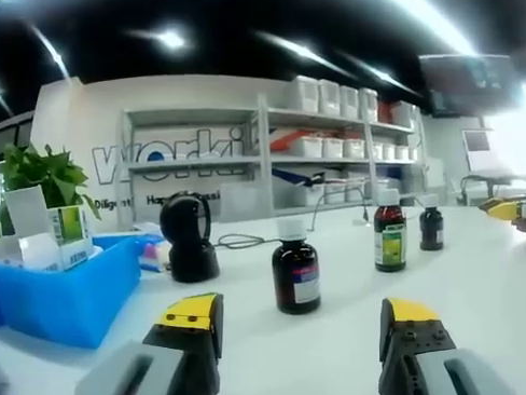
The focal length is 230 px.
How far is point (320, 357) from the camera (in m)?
0.14
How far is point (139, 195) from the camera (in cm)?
215.2
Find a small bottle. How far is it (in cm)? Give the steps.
Location: (295, 260)
Opposite edges: (272, 267), (317, 265)
Apparent span = √((317 - 272)² + (267 - 265)²) = 45 px
Physical span ≈ 4.4 cm
Distance from the camera = focal length × physical span / apparent span = 230 × 4.4 / 45 = 22.5 cm
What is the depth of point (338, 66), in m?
3.23
